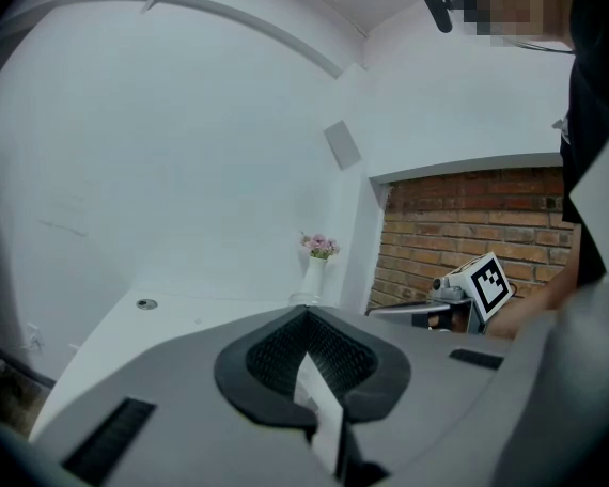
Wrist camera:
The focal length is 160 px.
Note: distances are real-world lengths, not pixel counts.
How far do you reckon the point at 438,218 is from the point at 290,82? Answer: Roughly 93.8 cm.
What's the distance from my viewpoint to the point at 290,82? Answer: Roughly 57.4 cm.
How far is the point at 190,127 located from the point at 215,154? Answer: Roughly 13.9 cm.
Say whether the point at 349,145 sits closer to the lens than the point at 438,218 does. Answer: No.
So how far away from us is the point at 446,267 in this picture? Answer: Roughly 50.5 cm.
